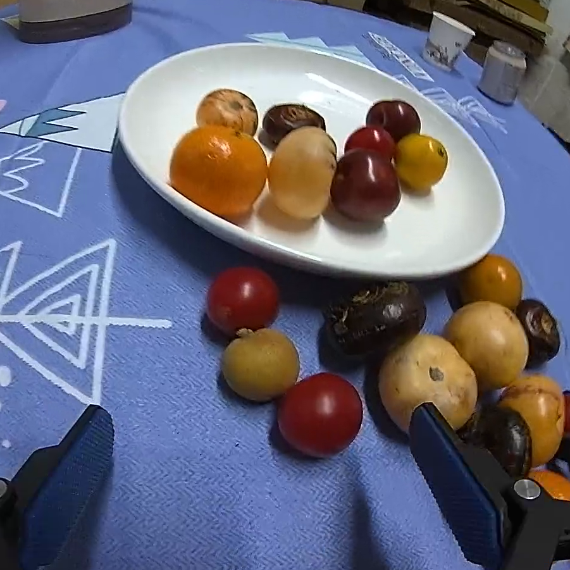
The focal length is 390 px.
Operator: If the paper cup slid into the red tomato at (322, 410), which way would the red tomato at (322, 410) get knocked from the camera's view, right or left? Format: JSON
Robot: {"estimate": "left"}
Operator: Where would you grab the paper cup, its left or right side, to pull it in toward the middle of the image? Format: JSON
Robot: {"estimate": "left"}
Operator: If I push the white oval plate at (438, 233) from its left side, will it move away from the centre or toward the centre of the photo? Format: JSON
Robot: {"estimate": "away from the centre"}
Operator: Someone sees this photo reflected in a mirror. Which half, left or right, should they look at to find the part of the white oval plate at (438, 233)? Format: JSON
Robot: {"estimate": "left"}
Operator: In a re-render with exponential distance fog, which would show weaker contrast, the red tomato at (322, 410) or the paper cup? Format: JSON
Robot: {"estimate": "the paper cup"}
